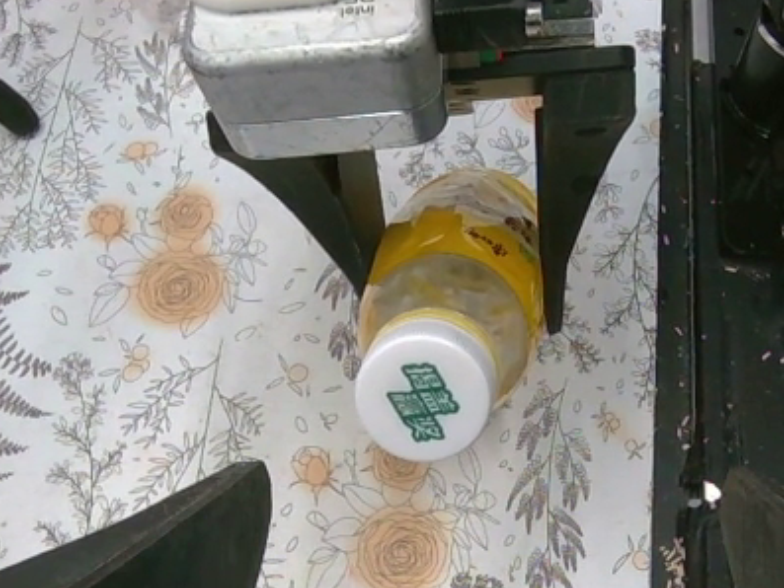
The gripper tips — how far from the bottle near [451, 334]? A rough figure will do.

Around 3 cm, I'd say.

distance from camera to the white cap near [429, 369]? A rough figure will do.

Approximately 16 cm.

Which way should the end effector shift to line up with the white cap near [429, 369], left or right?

Should be left.

